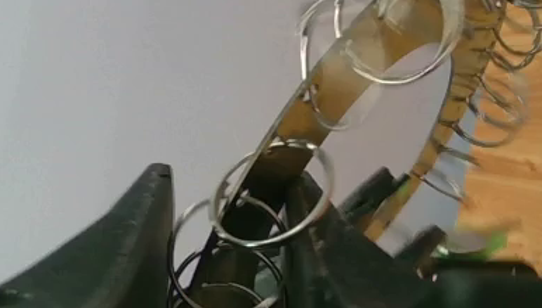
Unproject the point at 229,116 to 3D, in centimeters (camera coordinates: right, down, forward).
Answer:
(-5.0, -4.6, 71.2)

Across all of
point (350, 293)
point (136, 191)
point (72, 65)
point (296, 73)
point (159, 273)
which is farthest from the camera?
point (296, 73)

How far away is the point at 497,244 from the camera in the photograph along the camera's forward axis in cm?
64.5

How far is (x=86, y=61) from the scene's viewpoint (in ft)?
2.200

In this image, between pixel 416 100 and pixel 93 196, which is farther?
pixel 416 100

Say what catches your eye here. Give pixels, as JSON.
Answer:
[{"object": "ring", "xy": [395, 44]}]

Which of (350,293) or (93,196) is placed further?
(93,196)

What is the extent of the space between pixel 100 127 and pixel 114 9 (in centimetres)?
13.7

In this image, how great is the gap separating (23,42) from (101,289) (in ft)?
2.134

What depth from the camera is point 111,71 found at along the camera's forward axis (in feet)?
2.222

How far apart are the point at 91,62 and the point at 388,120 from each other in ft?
1.187

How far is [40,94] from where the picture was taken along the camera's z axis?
0.661m

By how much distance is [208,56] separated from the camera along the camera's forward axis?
0.701 metres

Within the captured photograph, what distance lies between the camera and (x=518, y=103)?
64.5 centimetres

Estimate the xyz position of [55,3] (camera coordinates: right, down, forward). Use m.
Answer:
(-0.245, -0.171, 0.658)

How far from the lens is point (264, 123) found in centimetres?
72.2

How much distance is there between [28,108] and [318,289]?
0.650m

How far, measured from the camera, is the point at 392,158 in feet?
2.468
